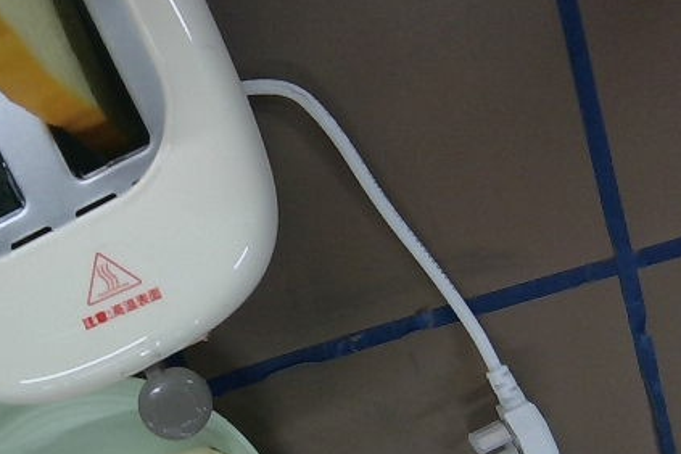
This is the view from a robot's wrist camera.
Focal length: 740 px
width of the silver knob at (176, 401)?
Answer: I'd say 0.024 m.
